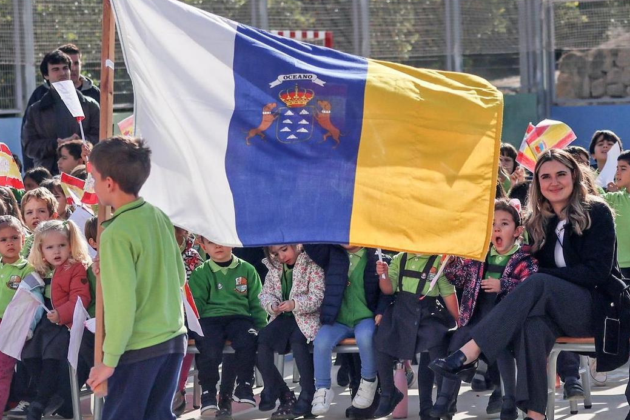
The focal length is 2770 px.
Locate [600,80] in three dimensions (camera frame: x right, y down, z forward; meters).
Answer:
(4.57, -2.08, 44.27)

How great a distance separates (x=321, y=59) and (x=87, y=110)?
8559 millimetres

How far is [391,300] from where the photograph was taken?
16.4 m

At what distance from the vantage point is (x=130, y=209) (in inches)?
449

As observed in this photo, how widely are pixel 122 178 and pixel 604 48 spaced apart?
33189 mm

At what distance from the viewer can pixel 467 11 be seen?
4549 cm

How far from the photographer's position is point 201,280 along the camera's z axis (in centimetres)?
1704

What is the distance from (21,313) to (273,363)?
164cm

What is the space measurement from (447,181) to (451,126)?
0.34 m

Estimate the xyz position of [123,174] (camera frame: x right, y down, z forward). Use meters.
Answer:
(-0.79, -0.14, 11.41)

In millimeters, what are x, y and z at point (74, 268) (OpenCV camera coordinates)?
(-1420, 347, 16363)

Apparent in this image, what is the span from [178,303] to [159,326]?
241 mm

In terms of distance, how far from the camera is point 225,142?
14.3 metres

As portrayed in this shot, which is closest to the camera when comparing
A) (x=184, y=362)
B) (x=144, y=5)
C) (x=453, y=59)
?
(x=144, y=5)

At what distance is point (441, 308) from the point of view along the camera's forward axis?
16210 millimetres

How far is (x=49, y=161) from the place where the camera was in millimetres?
23067

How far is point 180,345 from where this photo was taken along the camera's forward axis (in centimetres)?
1164

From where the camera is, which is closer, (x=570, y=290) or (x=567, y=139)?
(x=570, y=290)

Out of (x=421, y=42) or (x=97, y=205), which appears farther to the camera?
(x=421, y=42)

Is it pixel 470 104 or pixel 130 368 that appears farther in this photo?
pixel 470 104

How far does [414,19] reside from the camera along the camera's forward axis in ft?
146

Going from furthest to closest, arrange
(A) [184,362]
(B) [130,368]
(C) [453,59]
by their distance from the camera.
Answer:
(C) [453,59] > (A) [184,362] > (B) [130,368]

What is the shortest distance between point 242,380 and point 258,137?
115 inches
